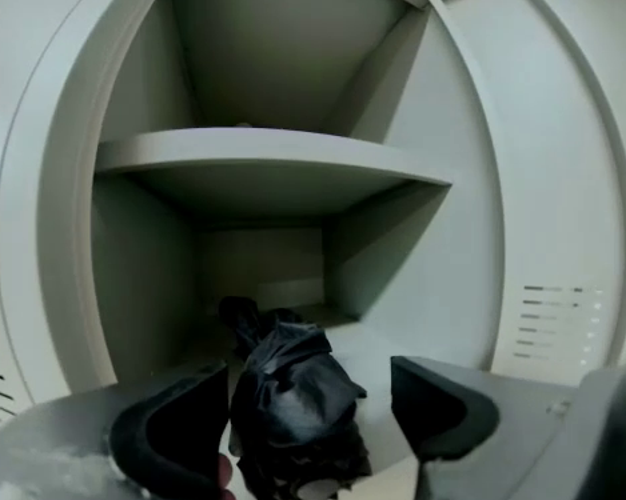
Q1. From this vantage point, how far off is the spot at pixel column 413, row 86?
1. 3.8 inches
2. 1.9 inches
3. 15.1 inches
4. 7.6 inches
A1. 4. 7.6 inches

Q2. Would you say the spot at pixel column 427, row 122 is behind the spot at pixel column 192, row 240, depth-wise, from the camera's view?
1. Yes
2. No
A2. 2. No

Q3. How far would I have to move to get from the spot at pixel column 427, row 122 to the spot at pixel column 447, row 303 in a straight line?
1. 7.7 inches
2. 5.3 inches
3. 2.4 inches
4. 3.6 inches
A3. 1. 7.7 inches

